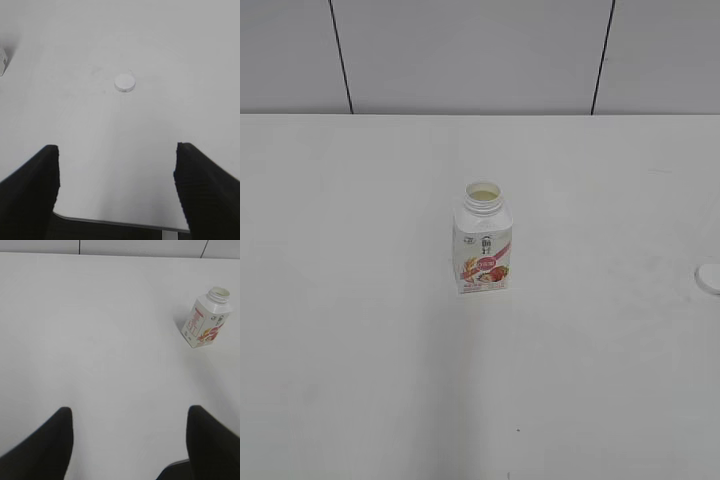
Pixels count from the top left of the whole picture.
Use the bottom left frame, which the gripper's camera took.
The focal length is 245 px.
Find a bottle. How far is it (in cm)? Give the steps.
Pixel: (207, 317)
Edge pixels: (189, 344), (224, 288)
Span in pixels = √((224 − 189)² + (344 − 288)²) = 66 px
Actual span ≈ 11.4 cm
Depth = focal length × actual span / span in pixels = 245 × 11.4 / 66 = 42.3 cm
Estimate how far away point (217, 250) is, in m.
0.684
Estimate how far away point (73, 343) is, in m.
0.433
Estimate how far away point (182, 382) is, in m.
0.405
